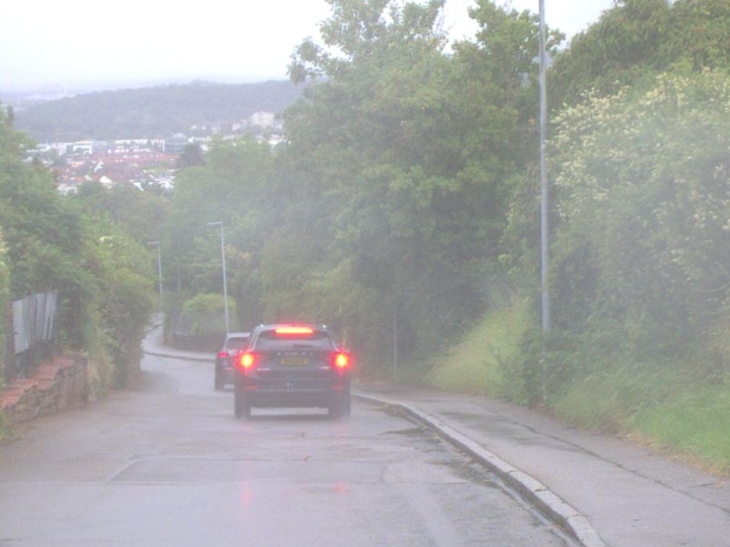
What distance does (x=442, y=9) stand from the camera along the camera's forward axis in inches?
2609

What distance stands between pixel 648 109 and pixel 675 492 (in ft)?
41.9

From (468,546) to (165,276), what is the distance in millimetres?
60295

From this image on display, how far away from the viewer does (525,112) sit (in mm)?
56008

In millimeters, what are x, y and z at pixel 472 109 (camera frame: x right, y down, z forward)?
(2217, -3367, 55830)

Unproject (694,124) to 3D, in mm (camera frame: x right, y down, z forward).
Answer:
(3517, -1578, 28840)

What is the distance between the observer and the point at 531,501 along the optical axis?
21.6 m

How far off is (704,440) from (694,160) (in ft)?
17.3

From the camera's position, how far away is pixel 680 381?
28.6 meters

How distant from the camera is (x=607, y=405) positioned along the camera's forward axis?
1244 inches

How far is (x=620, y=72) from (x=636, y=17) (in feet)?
3.29

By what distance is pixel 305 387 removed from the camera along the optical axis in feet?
130

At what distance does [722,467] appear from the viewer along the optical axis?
903 inches

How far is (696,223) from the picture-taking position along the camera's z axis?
28.9 metres

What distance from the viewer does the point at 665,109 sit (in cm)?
3155

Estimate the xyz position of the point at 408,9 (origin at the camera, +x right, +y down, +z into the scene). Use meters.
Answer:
(1.06, -6.46, 66.43)
